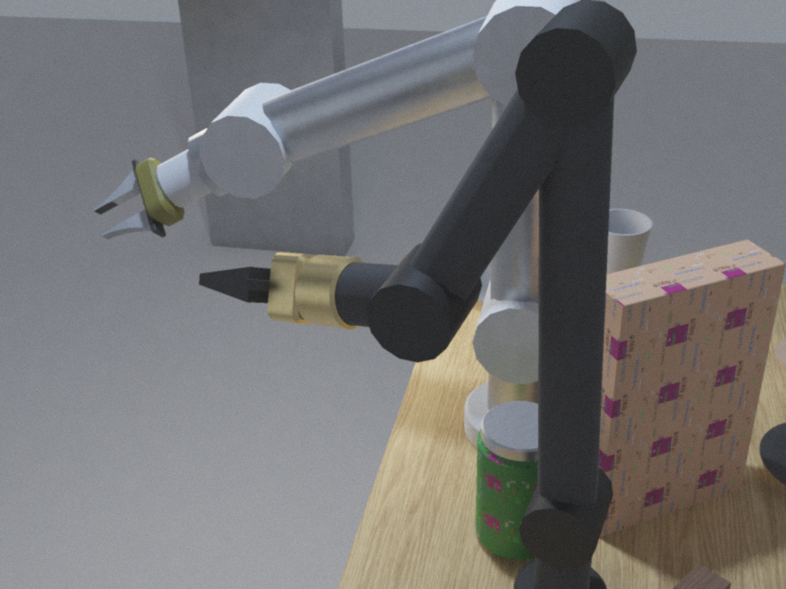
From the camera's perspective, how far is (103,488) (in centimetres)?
247.9

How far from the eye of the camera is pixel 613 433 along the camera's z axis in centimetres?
97.4

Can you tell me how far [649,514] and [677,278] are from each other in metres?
0.28

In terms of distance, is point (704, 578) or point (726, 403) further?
point (726, 403)

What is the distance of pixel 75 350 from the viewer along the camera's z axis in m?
3.01

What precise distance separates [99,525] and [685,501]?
1.68 m

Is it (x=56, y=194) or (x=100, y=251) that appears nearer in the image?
(x=100, y=251)

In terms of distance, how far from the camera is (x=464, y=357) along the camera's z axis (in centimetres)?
133.7

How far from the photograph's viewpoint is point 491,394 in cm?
115.8

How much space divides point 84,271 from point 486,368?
2.62 m

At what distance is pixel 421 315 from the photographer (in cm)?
73.2

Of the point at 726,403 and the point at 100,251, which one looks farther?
the point at 100,251

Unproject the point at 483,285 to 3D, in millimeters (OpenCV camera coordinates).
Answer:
(136, -13, 1483)

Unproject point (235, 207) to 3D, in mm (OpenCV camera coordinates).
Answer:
(-550, -304, 3466)

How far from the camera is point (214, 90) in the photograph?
3254 mm

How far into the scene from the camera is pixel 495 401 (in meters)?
1.15

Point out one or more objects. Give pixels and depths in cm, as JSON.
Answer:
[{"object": "jar", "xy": [506, 475], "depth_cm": 96.0}]

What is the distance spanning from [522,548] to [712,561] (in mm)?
195
